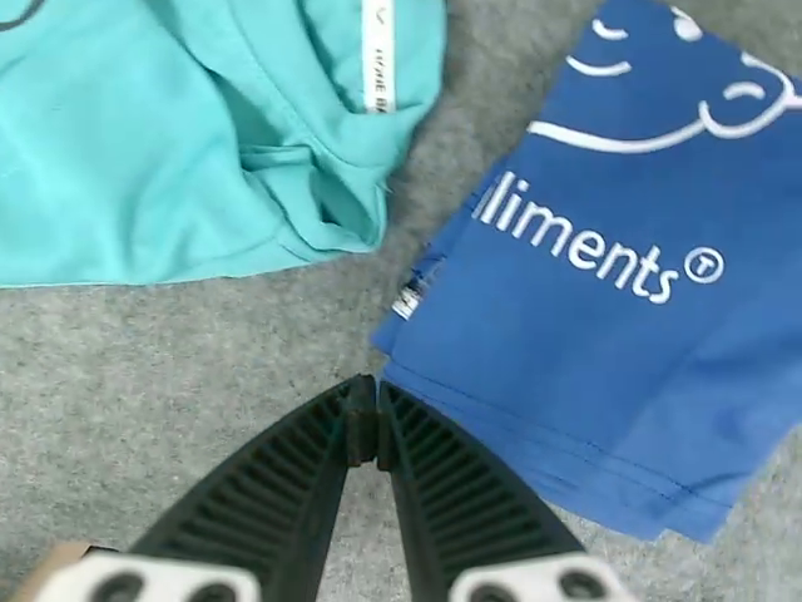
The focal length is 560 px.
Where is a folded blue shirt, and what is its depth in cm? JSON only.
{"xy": [628, 289], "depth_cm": 20.3}
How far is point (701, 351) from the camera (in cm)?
20.4
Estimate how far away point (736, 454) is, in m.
0.21
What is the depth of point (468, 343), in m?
0.20
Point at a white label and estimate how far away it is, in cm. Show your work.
Pixel: (379, 58)
Opposite edges: (362, 56), (393, 56)
Span in the image = 393 - 362 = 31 px
True span ≈ 1.0 cm
Depth = focal length * true span / span in the image = 560 * 1.0 / 31 = 18.1 cm
